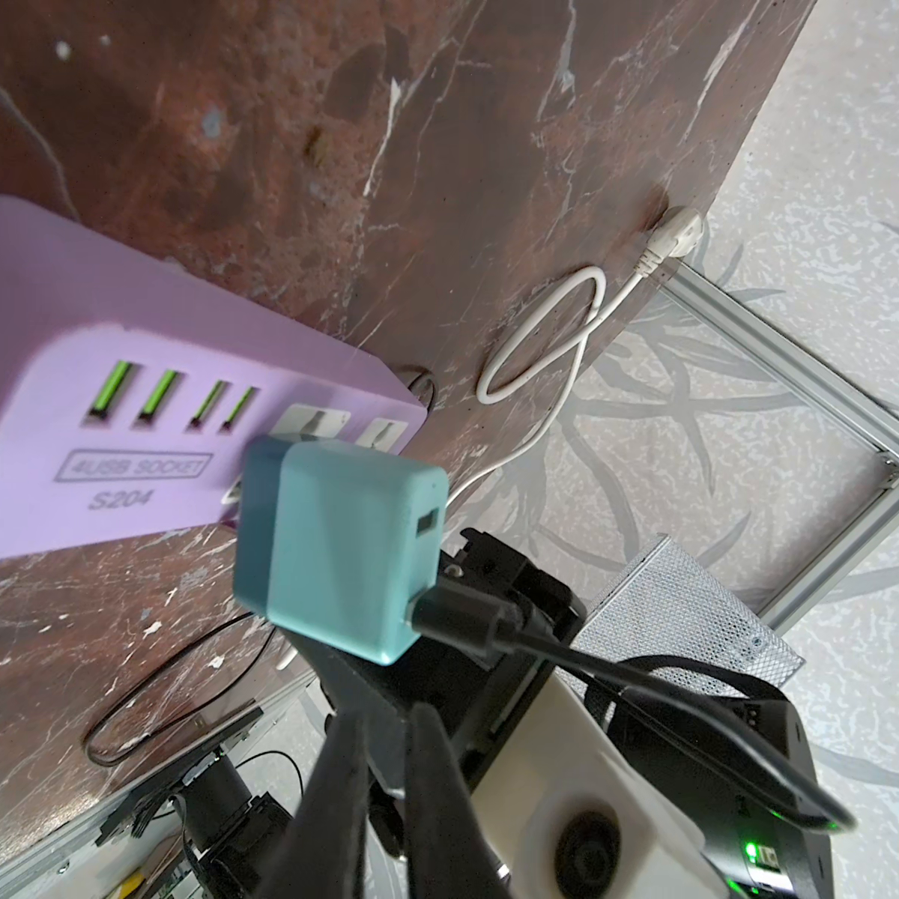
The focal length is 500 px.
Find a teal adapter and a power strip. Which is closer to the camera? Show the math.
Teal adapter: at (339, 529), depth ≈ 12.0 cm
Power strip: at (75, 388), depth ≈ 7.6 cm
Comparison: 7.6 < 12.0
Answer: power strip
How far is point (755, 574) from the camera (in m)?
0.66
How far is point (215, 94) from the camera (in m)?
0.09
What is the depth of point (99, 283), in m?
0.08
